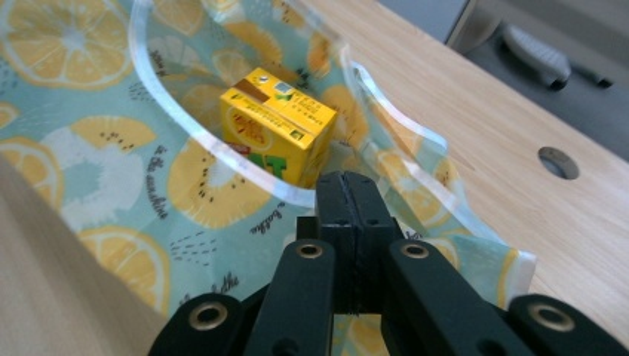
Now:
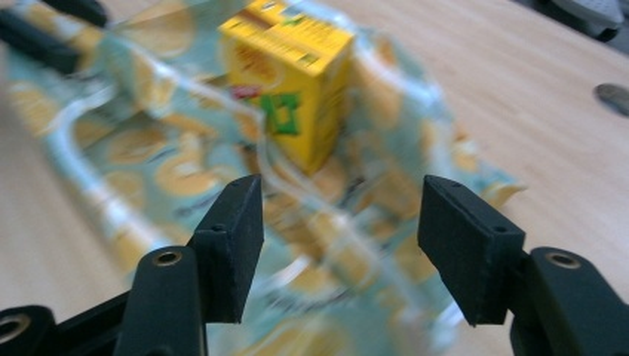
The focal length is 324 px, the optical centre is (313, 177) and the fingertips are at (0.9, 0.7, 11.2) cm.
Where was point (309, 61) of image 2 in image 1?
[297, 136]
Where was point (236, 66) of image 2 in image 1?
[233, 128]
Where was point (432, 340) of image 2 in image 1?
out of view
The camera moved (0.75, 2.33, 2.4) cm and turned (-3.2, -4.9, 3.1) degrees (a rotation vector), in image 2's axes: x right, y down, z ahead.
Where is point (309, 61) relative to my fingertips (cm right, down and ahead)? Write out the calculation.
In image 1: (297, 136)
Lens distortion: small
With the camera's turn undone = (297, 136) rotated by (3.2, 4.9, -3.1) degrees = (322, 118)
Shift in y = 118 - 61 = 57 px
Pixels from centre = 118 - 177 = -59 px
Depth = (focal length * move down - pixels from centre * move ahead) / shift = (324 * 2.33 - (-59) * 2.4) / 57 = (754.92 - (-141.6)) / 57 = 896.52 / 57 = 15.7 cm
Right of the camera = (x - centre x) * depth / focal length = (309 - 313) * 15.7 / 324 = -0.2 cm
Down from the camera = (y - centre y) * depth / focal length = (61 - 177) * 15.7 / 324 = -5.6 cm
From the fingertips = (right, down, depth) - fingertips = (-0.2, -5.6, 15.7) - (0.9, 0.7, 11.2) = (-1.1, -6.3, 4.5) cm
Between the fingers? no
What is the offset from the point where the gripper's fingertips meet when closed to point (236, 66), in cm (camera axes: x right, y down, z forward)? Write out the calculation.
In image 1: (233, 128)
Lens distortion: small
With the camera's turn undone = (233, 128) rotated by (3.2, 4.9, -3.1) degrees = (258, 114)
Shift in y = 114 - 66 = 48 px
Pixels from centre = 114 - 177 = -63 px
Depth = (focal length * move down - pixels from centre * move ahead) / shift = (324 * 2.33 - (-63) * 2.4) / 48 = (754.92 - (-151.2)) / 48 = 906.12 / 48 = 18.9 cm
Right of the camera = (x - centre x) * depth / focal length = (236 - 313) * 18.9 / 324 = -4.5 cm
Down from the camera = (y - centre y) * depth / focal length = (66 - 177) * 18.9 / 324 = -6.5 cm
From the fingertips = (right, down, depth) - fingertips = (-4.5, -6.5, 18.9) - (0.9, 0.7, 11.2) = (-5.4, -7.2, 7.7) cm
Between the fingers? no
